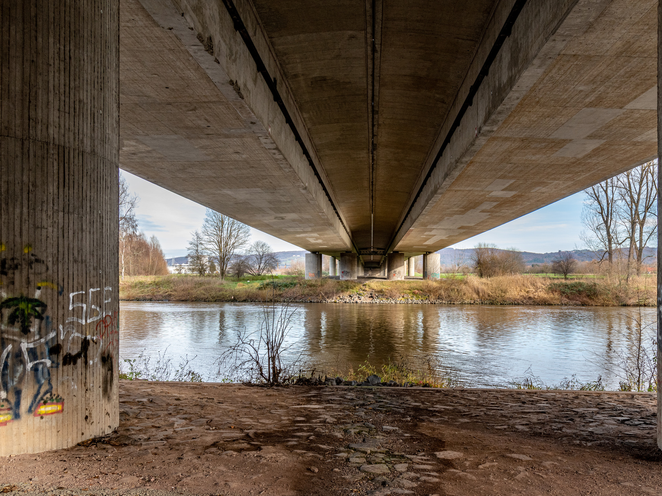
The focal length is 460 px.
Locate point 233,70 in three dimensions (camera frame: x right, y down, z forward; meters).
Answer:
(-1.37, -2.52, 6.61)

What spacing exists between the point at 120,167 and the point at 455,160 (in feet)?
32.4

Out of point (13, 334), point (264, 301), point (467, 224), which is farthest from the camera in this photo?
point (264, 301)

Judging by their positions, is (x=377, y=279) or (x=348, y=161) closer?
(x=348, y=161)

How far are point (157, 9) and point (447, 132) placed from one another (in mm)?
7053

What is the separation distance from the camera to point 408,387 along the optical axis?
25.2 ft

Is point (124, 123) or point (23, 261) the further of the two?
point (124, 123)

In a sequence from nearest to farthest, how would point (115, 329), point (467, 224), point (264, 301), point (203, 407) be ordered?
point (115, 329), point (203, 407), point (467, 224), point (264, 301)

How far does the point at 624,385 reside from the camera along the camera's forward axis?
29.3 ft

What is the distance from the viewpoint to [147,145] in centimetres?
1044

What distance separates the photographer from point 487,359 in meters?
13.6

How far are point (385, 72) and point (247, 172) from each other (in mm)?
4853

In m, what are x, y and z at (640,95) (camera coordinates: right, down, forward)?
(5.19, -2.55, 7.26)

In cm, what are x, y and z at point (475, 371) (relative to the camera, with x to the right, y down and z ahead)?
(382, 326, 1178)

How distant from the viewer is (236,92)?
6.95 m

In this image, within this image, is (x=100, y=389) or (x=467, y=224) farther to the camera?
(x=467, y=224)

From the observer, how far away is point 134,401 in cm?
625

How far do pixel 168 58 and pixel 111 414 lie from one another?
14.8 ft

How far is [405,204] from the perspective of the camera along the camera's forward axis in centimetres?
2150

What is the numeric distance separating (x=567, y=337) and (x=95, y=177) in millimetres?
18468

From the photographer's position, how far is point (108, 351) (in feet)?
16.0

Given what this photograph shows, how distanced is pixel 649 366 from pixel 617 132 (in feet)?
20.0

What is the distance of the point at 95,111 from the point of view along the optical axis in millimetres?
4778
